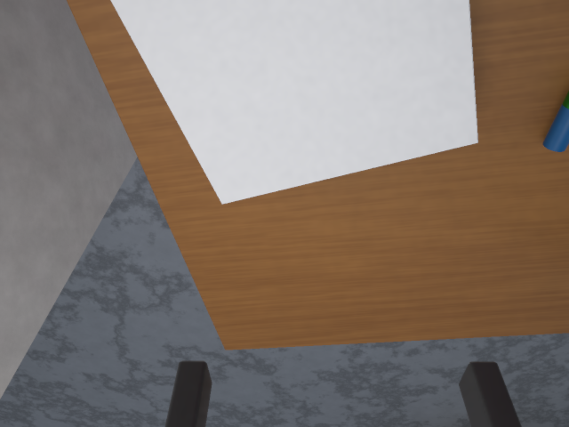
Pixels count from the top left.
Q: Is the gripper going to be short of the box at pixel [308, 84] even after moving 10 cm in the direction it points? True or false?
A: True
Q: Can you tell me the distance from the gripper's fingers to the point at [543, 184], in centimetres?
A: 38.0
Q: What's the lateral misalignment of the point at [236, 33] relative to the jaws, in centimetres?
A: left 4.8
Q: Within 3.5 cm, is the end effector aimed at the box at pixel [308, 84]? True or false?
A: True
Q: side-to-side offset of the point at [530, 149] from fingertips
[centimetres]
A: right 20.0
